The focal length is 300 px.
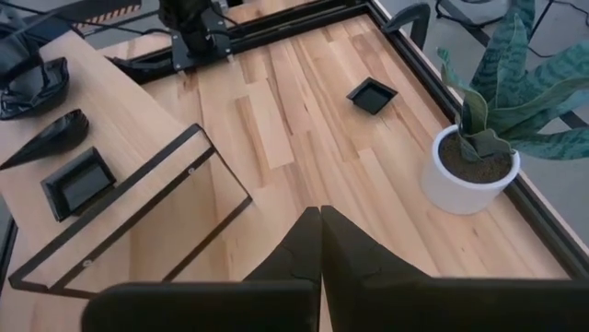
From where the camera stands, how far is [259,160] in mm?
484

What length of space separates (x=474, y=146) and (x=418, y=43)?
1.312 feet

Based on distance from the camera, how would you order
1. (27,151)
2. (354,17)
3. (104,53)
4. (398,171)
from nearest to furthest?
(27,151) → (398,171) → (354,17) → (104,53)

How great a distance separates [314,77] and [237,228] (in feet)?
1.03

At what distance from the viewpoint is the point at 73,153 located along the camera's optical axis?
345mm

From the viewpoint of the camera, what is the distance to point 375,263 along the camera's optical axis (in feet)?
0.21

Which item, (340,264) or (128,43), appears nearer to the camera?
(340,264)

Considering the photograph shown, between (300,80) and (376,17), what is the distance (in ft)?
0.72

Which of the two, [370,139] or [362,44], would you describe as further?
[362,44]

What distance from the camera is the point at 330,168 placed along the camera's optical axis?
45.6 cm

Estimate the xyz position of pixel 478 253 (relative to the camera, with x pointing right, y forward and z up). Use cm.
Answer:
(22.8, 36.2, -10.4)

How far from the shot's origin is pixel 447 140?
0.37 m

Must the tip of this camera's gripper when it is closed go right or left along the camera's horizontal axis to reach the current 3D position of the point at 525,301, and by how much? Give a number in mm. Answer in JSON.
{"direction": "right", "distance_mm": 17}

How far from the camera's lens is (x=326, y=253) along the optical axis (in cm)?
8.5

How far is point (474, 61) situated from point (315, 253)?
1992mm

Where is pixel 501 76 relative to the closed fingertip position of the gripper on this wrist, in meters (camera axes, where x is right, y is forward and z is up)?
(0.185, 0.167, 0.104)

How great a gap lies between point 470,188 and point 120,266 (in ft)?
1.55

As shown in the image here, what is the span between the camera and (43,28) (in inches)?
19.48

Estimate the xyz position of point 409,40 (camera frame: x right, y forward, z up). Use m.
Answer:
(0.221, 0.560, 0.242)

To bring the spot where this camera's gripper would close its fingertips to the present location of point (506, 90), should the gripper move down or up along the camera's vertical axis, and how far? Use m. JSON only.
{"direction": "up", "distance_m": 0.093}

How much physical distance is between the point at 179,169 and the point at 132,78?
16.58 inches

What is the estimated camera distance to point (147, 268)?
1.363 feet

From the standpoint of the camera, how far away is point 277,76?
1.911 feet

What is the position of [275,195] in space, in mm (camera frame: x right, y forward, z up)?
(-24, 445, -41)

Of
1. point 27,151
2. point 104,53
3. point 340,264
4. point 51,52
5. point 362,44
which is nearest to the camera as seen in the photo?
point 340,264

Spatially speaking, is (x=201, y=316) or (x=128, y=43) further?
(x=128, y=43)

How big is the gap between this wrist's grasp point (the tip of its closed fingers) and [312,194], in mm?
330
